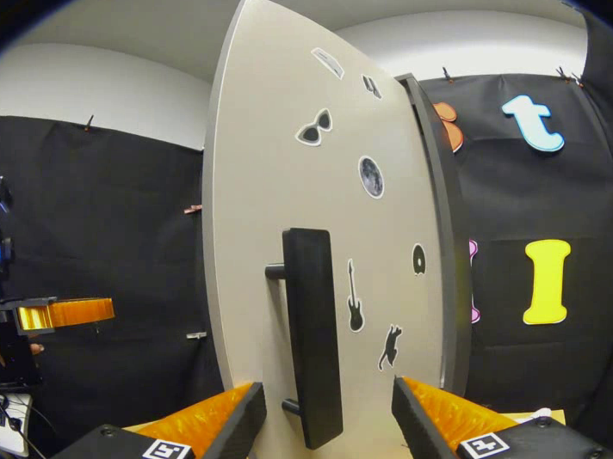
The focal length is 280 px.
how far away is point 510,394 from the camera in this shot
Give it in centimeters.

About 56.3 cm.

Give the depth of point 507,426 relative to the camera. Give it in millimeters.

It's 57 mm away.

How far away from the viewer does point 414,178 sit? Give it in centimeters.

Looks like 33.2 cm.

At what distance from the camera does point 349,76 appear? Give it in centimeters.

It's about 27.4 cm away.

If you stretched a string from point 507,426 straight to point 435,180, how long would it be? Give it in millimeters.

Roughly 379 mm in a straight line.

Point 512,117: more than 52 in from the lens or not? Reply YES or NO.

NO

